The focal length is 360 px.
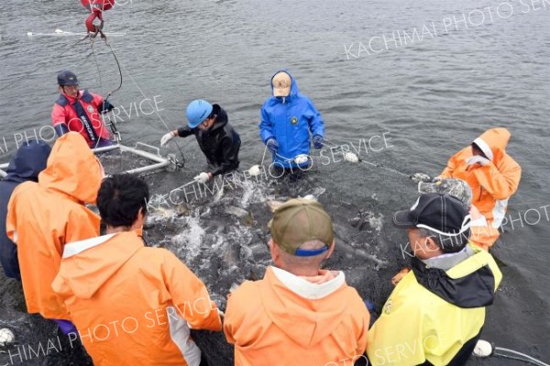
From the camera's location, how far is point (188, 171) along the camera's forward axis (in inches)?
311

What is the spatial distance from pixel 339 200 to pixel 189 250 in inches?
115

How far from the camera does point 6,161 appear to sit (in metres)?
8.98

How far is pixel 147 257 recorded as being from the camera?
104 inches

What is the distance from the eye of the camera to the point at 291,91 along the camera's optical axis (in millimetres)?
6059

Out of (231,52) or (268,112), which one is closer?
(268,112)

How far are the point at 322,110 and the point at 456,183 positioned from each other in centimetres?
696

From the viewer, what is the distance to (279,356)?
224 cm

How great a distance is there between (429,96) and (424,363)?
406 inches

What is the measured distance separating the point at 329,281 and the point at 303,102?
443 cm

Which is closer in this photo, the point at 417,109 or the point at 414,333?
the point at 414,333

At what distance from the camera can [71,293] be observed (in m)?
2.66

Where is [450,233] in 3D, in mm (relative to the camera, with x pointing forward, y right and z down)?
(2797, 1363, 392)

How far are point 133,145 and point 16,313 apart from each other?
19.1 ft

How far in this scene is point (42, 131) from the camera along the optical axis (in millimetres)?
10539

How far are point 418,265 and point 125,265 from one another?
2245 millimetres

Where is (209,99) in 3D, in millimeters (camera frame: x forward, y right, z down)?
(12336, -2245, -2857)

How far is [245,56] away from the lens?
16.5 meters

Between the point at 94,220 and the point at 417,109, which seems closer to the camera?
the point at 94,220

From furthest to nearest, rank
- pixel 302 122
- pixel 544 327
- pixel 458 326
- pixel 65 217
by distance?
pixel 302 122, pixel 544 327, pixel 65 217, pixel 458 326

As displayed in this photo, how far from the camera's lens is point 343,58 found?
15.5 meters

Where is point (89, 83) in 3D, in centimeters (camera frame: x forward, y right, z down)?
(1372, -707, -377)

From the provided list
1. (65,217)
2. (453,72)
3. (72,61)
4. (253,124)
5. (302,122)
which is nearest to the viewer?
(65,217)
